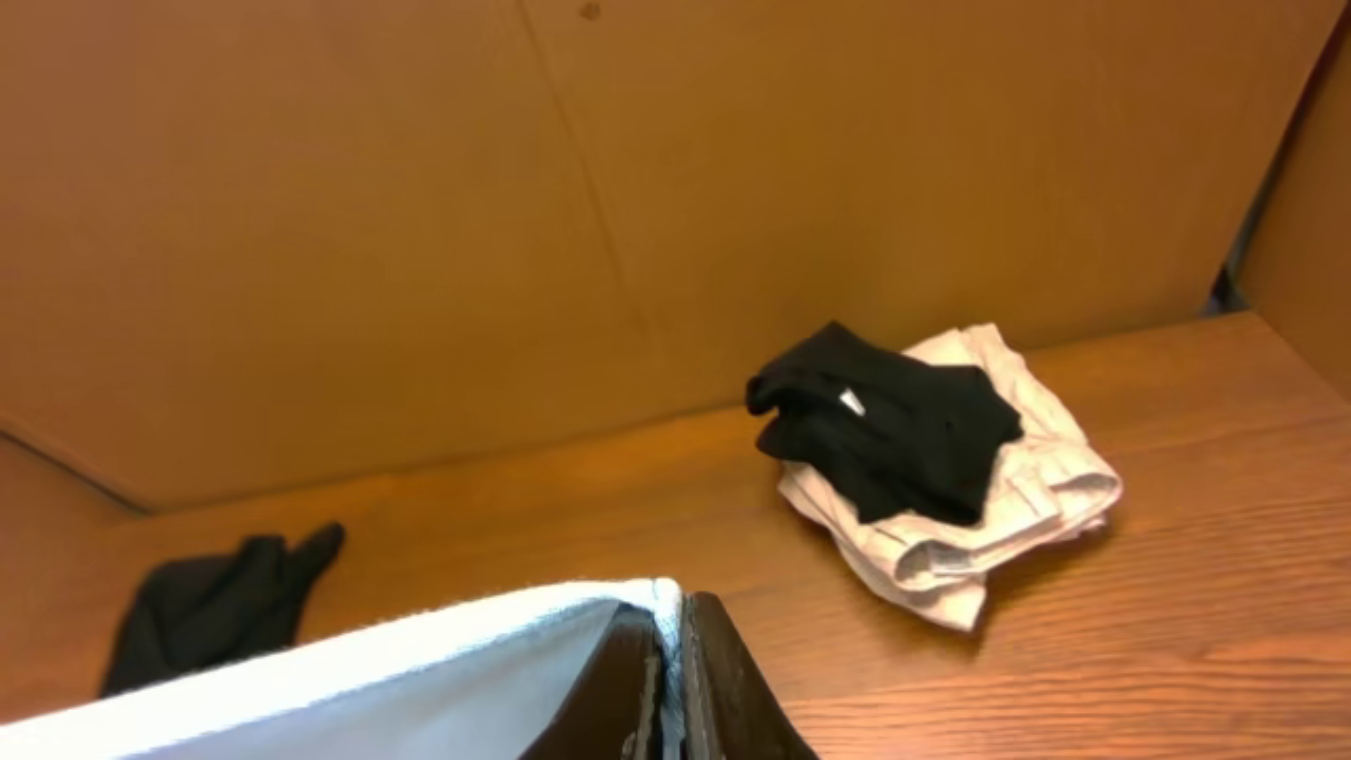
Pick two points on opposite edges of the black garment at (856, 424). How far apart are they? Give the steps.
Actual span ≈ 22.6 cm
Opposite edges: (748, 391), (990, 467)
Apparent span = √((990 - 748)² + (467 - 391)²) = 254 px
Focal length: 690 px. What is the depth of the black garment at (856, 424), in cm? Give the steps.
Depth = focal length · actual span / apparent span = 690 · 22.6 / 254 = 61.4 cm
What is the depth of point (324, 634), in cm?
80.0
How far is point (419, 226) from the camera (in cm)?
64.8
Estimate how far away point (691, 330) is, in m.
0.78
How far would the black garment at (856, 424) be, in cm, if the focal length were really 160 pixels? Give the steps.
Depth = focal length · actual span / apparent span = 160 · 22.6 / 254 = 14.2 cm
